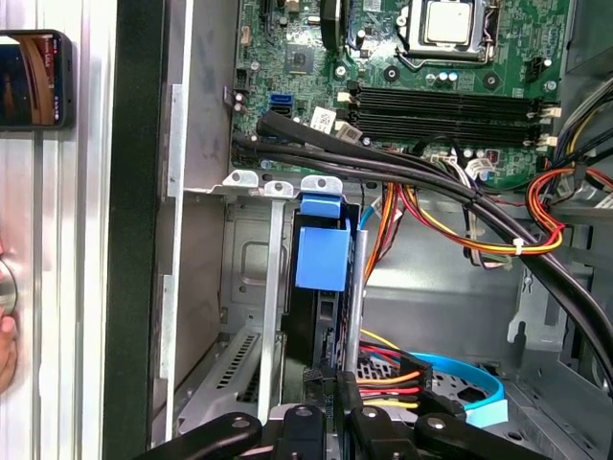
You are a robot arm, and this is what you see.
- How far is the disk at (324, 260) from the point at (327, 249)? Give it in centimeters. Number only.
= 0.5
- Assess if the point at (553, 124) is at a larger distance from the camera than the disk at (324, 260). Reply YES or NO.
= YES
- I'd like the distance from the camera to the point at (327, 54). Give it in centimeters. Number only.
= 28.9
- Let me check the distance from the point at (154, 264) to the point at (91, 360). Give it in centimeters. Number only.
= 25.3
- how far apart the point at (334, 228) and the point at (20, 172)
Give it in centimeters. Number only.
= 31.8
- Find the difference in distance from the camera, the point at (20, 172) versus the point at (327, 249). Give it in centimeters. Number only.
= 17.0
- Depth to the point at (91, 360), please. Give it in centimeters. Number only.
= 33.9
